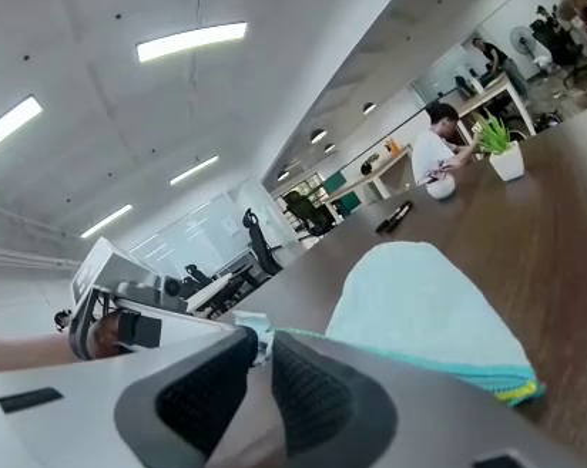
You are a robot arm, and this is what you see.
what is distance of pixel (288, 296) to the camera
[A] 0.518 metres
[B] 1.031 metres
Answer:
[A] 0.518 metres
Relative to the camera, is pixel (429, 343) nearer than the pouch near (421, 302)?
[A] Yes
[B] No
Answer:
[A] Yes
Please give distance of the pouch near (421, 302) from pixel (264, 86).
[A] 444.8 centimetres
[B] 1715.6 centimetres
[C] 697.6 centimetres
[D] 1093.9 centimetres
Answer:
[A] 444.8 centimetres
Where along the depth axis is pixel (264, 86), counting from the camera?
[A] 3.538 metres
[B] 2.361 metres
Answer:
[A] 3.538 metres
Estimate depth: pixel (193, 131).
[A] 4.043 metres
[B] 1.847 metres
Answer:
[A] 4.043 metres
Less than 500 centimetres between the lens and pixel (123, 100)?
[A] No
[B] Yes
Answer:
[B] Yes
